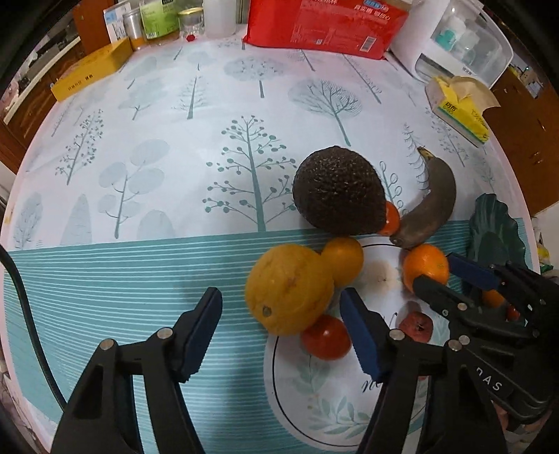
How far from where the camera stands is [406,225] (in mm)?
155

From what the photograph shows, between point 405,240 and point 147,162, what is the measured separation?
0.240 meters

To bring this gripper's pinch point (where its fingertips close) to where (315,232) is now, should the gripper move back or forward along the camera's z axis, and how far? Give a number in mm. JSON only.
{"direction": "forward", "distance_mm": 36}

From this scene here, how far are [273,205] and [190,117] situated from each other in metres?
0.137

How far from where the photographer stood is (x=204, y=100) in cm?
19.9

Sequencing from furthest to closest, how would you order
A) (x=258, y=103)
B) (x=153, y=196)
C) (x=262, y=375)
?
(x=258, y=103), (x=153, y=196), (x=262, y=375)

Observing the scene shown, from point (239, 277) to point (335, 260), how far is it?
0.068 metres

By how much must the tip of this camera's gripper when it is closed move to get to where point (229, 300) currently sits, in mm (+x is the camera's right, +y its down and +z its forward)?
(-35, 10, 14)

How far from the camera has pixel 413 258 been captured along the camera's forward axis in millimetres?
144

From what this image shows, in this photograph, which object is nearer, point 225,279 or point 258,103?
point 225,279

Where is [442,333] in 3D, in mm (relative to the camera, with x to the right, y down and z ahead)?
(165, 98, 152)

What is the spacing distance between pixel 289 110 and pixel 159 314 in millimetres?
229

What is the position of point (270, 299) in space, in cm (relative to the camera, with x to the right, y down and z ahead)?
(-0.4, 3.1, 10.5)

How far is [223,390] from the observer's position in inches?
4.86

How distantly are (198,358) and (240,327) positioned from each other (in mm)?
67

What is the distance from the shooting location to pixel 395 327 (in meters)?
0.151

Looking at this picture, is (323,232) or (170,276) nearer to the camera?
(170,276)

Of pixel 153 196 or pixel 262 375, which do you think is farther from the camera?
pixel 153 196

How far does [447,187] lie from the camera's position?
16.6 centimetres

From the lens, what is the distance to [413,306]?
0.158m

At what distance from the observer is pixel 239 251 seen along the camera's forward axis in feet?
0.510

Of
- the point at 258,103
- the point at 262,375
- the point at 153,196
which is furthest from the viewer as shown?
the point at 258,103

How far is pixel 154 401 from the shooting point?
0.040 m

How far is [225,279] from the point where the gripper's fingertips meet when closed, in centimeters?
4.1

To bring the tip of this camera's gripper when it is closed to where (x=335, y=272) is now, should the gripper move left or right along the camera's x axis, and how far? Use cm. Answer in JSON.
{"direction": "right", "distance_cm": 3.8}

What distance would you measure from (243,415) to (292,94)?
1.053 ft

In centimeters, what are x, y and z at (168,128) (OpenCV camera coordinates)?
(-11.4, -11.3, 18.2)
